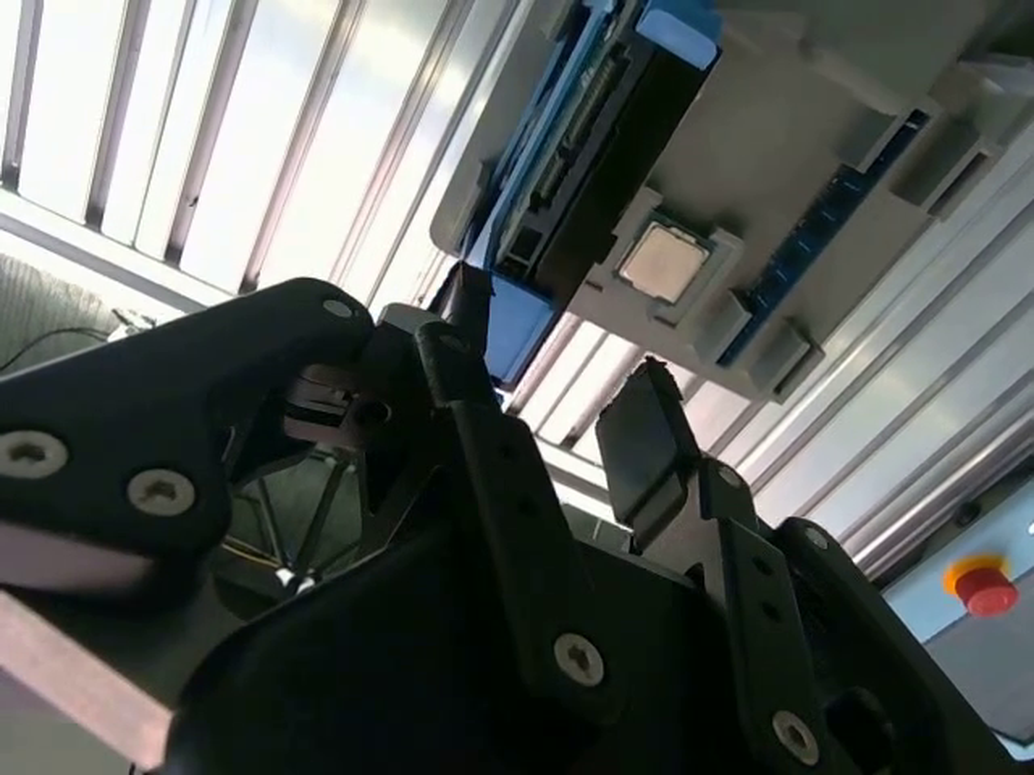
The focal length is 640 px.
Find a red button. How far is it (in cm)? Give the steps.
Position in the image: (986, 590)
Opposite edges: (967, 610), (1003, 574)
Apparent size = sqrt((1003 - 967)^2 + (610 - 574)^2) = 51 px
Real size ≈ 2.9 cm
Distance = focal length * real size / apparent size = 640 * 2.9 / 51 = 36.4 cm
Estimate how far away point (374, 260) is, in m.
0.331
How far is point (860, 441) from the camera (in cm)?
38.2
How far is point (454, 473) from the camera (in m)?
0.085
